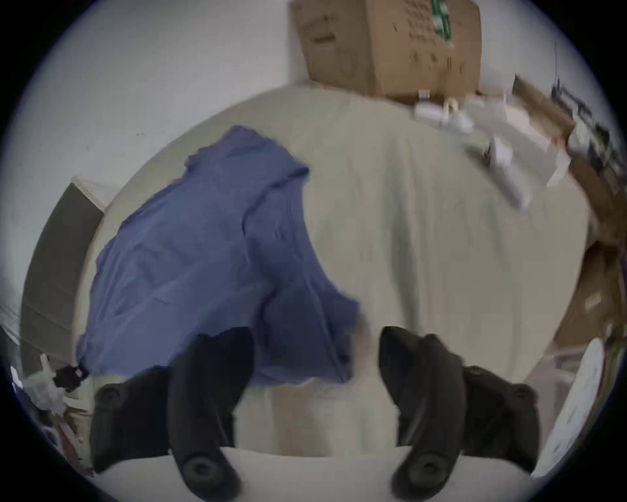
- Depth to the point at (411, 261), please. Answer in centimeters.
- 14.9 centimeters from the camera.
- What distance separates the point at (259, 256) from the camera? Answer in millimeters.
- About 184 millimeters from the camera.
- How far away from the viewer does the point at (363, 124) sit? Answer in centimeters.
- The depth is 28.7 centimeters.
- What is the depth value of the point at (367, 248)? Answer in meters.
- About 0.165 meters from the camera.
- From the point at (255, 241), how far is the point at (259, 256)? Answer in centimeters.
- Around 2.0 centimeters.
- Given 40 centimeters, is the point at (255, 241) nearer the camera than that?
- Yep.
